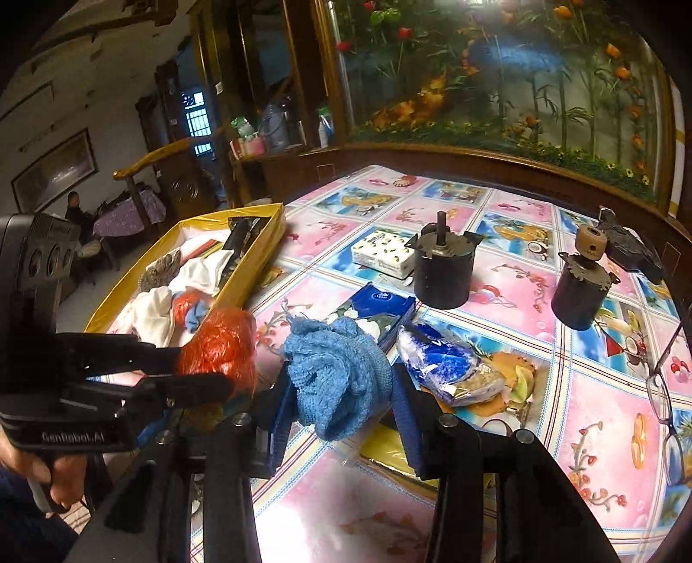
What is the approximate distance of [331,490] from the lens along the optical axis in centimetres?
13.6

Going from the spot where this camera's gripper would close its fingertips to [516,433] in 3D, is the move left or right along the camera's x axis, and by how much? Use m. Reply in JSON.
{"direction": "right", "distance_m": 0.056}

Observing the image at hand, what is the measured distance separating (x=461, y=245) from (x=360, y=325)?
118 millimetres

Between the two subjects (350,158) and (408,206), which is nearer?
(408,206)

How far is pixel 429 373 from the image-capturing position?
0.529ft

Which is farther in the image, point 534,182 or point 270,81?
point 270,81

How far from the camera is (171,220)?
3.155 meters

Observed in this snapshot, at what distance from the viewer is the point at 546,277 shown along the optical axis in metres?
0.255

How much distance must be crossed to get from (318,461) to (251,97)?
8.323 ft

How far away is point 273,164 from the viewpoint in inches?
62.40

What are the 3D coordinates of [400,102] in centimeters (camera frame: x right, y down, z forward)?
(30.8, -102.5, 108.6)

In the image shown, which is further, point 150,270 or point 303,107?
point 303,107

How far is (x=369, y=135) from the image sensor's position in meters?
1.311

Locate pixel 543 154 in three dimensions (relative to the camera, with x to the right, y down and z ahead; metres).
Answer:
(0.913, -0.656, 0.808)

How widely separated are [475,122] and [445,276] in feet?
4.058

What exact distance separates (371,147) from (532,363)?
142.0 cm

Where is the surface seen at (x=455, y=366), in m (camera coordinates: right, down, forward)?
(0.075, 0.044, 0.160)

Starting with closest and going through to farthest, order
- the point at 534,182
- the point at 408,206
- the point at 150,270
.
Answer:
the point at 150,270, the point at 408,206, the point at 534,182

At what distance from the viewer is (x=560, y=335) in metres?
0.190

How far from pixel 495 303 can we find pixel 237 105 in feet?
7.848

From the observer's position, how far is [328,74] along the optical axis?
113.5 cm

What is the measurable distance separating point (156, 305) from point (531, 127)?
143.9 centimetres

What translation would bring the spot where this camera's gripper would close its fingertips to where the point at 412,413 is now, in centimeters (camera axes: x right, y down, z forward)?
(2.3, 0.2, -4.7)

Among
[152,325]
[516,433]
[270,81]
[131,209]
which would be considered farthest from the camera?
[131,209]

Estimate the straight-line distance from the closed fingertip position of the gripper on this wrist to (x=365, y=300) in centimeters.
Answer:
11.2

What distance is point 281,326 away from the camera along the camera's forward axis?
0.860 ft

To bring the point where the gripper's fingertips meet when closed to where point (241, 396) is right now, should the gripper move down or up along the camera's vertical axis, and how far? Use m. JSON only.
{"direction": "down", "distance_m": 0.023}
